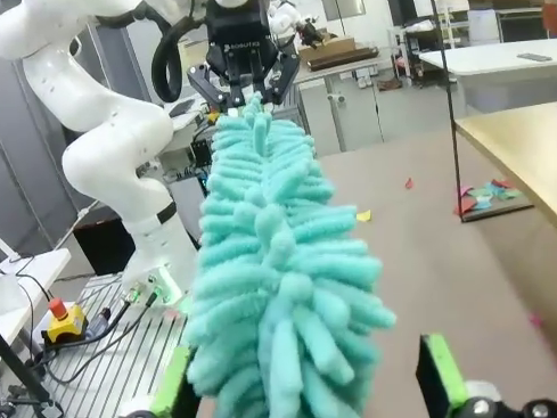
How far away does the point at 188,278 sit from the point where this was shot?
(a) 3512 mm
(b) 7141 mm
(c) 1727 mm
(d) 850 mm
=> d
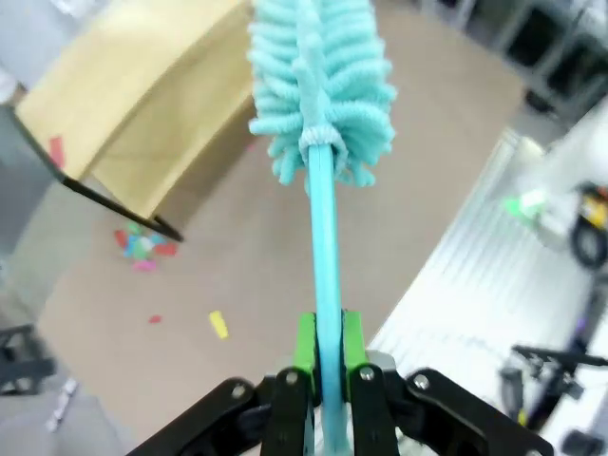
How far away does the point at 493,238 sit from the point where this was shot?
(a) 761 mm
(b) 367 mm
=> a
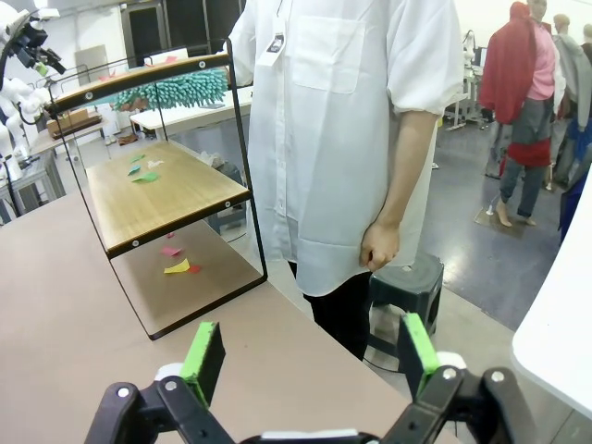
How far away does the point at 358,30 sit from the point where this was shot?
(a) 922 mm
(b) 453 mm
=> b
